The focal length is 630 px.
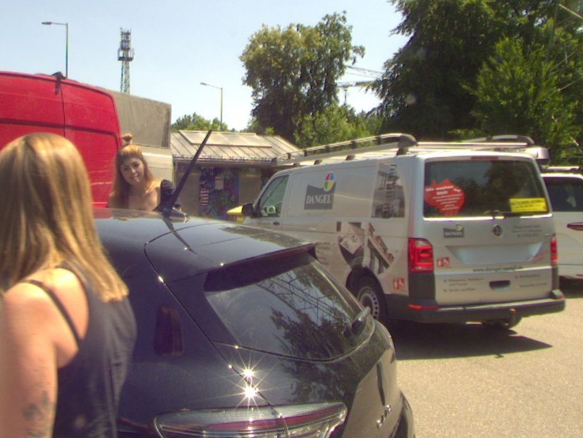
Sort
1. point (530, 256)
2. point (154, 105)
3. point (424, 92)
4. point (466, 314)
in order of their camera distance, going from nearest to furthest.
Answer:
point (466, 314), point (530, 256), point (154, 105), point (424, 92)

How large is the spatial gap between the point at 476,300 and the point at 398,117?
49.7m

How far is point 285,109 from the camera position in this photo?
64.7 metres

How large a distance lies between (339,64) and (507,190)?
5880 centimetres

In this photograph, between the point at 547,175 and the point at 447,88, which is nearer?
the point at 547,175

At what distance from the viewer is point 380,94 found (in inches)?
2155

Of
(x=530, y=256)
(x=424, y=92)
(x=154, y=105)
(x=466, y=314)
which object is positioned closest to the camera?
(x=466, y=314)

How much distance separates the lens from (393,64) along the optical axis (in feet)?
179

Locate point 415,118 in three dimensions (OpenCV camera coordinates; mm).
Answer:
(9512, -7702, 52690)

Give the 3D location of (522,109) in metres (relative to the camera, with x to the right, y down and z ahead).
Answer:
(11.34, -5.33, 34.36)

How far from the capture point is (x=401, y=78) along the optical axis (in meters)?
51.0

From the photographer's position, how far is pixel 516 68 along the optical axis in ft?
111

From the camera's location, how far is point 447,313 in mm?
6345

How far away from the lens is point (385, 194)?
273 inches

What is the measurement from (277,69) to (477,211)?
56385 millimetres

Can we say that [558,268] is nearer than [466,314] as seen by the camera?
No

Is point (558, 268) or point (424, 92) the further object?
point (424, 92)

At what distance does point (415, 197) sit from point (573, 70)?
5184 cm

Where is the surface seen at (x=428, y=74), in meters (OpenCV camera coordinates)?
(10.39, -10.87, 51.91)

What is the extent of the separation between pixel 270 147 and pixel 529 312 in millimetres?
25244

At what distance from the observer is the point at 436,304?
6278 millimetres

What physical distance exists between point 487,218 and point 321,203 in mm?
1853

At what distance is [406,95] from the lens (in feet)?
171
